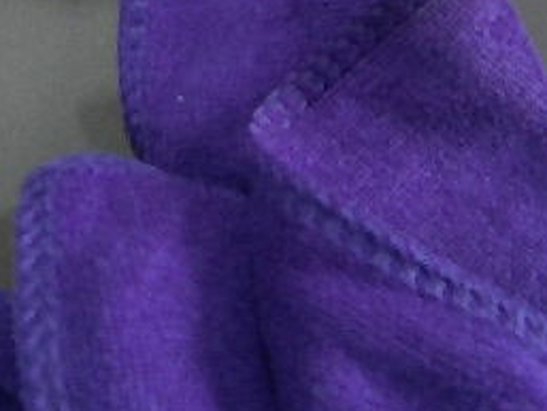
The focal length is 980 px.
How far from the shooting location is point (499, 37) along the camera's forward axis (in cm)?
16.1

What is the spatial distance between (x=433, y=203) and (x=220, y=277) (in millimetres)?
36

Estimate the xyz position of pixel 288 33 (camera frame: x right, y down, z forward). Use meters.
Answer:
(0.003, -0.030, 0.169)

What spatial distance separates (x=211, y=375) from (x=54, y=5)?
2.86 inches

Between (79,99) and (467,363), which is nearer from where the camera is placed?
(467,363)

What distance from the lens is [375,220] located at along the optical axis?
15.5 cm

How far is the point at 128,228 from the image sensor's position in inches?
6.04

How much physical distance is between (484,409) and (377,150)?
0.143 feet

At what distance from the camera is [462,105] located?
0.162 metres

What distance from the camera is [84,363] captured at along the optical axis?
14.3 cm

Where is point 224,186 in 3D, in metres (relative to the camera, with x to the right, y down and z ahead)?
(-0.008, -0.003, 0.168)

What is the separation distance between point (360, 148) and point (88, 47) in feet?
0.176

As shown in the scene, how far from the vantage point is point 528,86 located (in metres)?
0.161

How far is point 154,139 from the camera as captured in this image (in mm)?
171

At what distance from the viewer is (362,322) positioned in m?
0.149

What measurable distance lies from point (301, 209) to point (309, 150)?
11 mm

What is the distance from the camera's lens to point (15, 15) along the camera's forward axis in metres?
0.176

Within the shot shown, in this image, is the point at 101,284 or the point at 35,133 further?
the point at 35,133

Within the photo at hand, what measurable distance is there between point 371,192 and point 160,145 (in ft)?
0.125

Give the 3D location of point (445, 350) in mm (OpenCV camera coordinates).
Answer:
(25, 21, 147)
